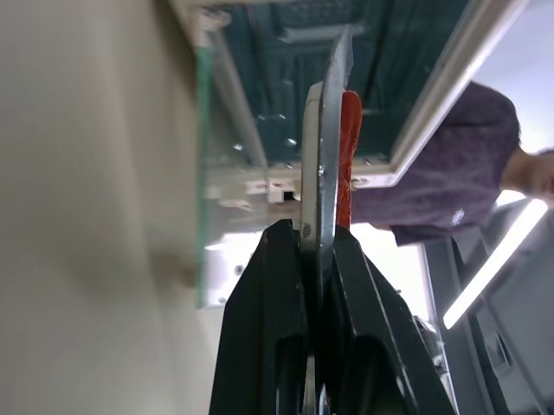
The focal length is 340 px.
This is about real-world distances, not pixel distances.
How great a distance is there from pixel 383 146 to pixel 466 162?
1.937 feet

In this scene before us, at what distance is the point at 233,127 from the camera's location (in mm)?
278

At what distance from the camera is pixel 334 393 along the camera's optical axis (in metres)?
0.065

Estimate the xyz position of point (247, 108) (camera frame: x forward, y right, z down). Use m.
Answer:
(0.306, -0.026, -0.090)

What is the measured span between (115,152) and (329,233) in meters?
0.105

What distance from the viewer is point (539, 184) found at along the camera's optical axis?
32.62 inches

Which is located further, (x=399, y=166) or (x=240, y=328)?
(x=399, y=166)

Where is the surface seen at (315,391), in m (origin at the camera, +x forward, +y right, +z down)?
(0.067, 0.008, 0.036)

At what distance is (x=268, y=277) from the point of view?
0.065 meters

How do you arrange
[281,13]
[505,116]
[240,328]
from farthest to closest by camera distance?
1. [505,116]
2. [281,13]
3. [240,328]

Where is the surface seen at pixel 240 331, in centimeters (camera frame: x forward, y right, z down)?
(6.0, -0.6, 2.2)

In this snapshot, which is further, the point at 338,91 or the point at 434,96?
the point at 434,96

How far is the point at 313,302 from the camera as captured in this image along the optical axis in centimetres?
6.8

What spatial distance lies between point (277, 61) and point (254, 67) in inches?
0.72

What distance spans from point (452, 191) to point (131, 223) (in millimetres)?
896

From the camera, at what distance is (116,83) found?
0.137m

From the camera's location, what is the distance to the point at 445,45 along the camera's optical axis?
0.761 feet

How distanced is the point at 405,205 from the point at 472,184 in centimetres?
17.7

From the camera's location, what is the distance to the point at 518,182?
860mm

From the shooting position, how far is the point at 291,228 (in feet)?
0.263

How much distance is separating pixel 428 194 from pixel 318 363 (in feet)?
2.958

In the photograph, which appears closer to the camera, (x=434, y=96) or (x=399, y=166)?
(x=434, y=96)

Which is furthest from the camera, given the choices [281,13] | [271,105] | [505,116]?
[505,116]
